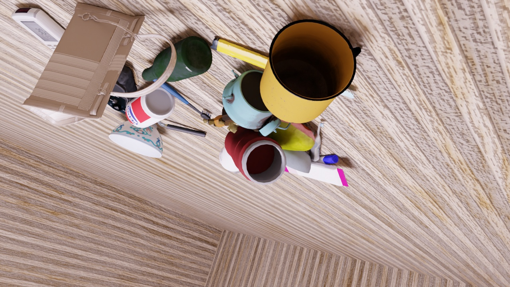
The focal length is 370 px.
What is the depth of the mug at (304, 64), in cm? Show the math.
Edges: (307, 19), (307, 122)
Physical span parallel to the image plane ≈ 12.9 cm
Apparent span = 122 - 19 = 103 px
Depth = focal length · physical span / apparent span = 370 · 12.9 / 103 = 46.3 cm
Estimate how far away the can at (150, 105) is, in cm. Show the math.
Edges: (127, 118), (174, 98)
Physical span parallel to the image plane ≈ 10.8 cm
Apparent span = √((174 - 127)² + (118 - 98)²) = 51 px
Depth = focal length · physical span / apparent span = 370 · 10.8 / 51 = 78.4 cm
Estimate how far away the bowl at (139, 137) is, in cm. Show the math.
Edges: (108, 135), (162, 143)
Physical span parallel to the image plane ≈ 14.7 cm
Apparent span = √((162 - 108)² + (143 - 135)²) = 55 px
Depth = focal length · physical span / apparent span = 370 · 14.7 / 55 = 98.9 cm
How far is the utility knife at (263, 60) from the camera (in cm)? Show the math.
Edges: (212, 42), (354, 97)
Physical span parallel to the image plane ≈ 22.2 cm
Apparent span = √((354 - 212)² + (97 - 42)²) = 152 px
Depth = focal length · physical span / apparent span = 370 · 22.2 / 152 = 54.0 cm
